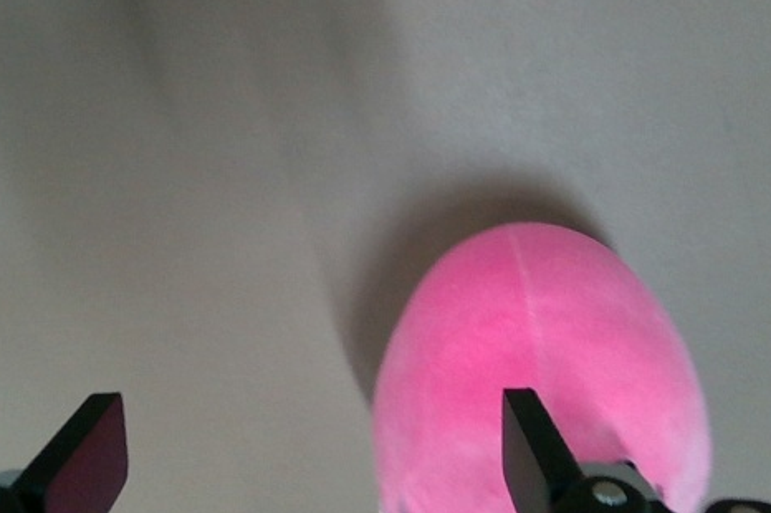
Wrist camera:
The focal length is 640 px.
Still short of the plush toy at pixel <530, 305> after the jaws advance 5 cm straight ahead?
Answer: yes
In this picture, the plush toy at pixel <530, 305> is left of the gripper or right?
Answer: right
